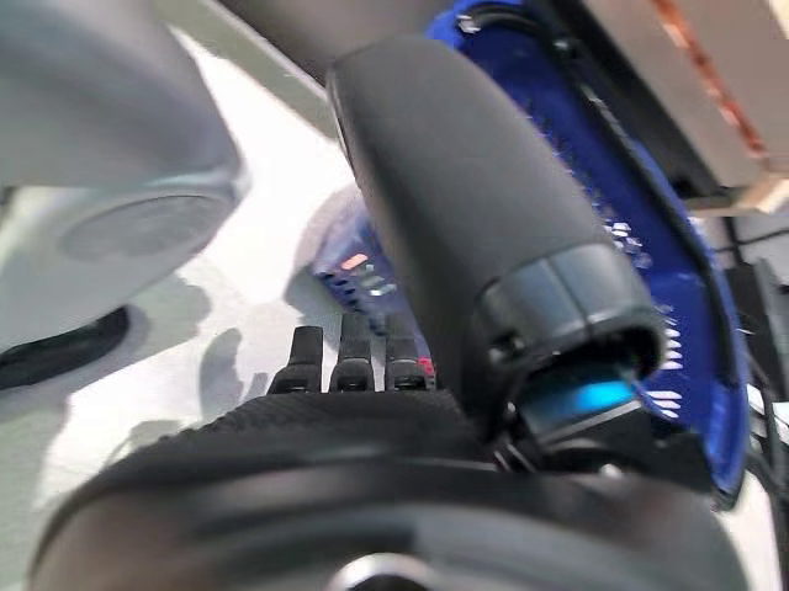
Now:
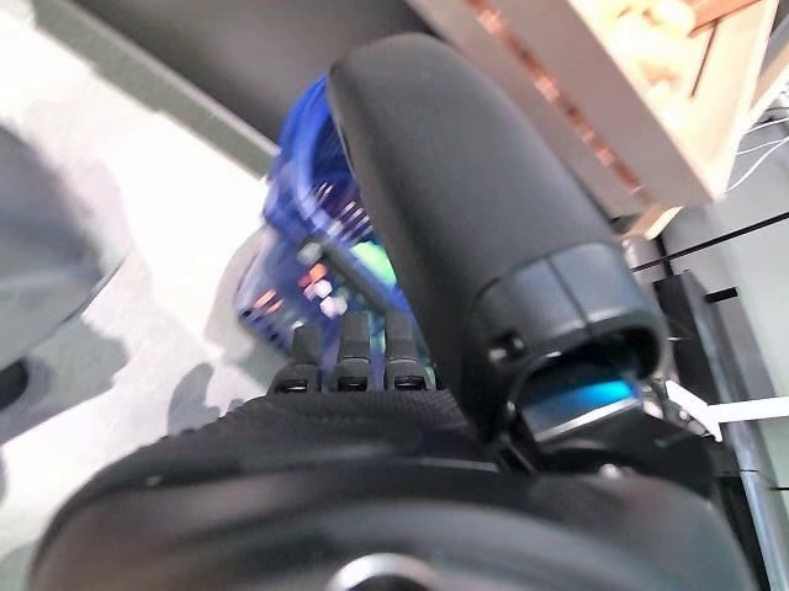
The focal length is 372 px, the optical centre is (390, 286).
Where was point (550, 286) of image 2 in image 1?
moved
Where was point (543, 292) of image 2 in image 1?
moved
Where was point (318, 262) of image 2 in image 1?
hidden
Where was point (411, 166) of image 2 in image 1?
on the gripper
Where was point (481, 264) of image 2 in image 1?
on the gripper
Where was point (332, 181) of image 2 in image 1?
hidden
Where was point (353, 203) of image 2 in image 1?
hidden
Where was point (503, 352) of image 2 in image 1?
on the gripper
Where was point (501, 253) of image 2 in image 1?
on the gripper
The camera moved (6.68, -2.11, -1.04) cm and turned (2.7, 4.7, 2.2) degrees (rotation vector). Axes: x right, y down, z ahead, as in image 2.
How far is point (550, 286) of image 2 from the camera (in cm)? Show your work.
Same point in image 1: it moved, so can't triangulate
Estimated depth ≈ 5.0 cm
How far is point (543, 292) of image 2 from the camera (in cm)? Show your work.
Same point in image 1: it moved, so can't triangulate
Estimated depth ≈ 5.0 cm
